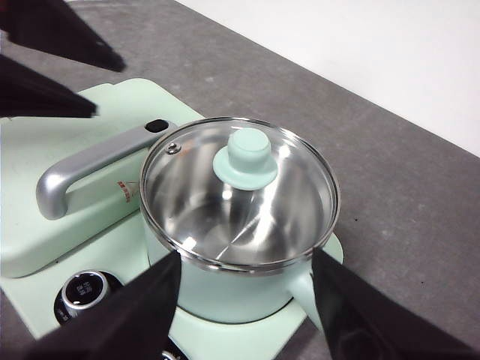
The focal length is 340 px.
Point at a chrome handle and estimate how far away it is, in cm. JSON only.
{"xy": [79, 165], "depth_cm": 28.0}
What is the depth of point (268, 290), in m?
0.240
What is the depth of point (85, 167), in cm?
28.0
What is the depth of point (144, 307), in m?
0.088
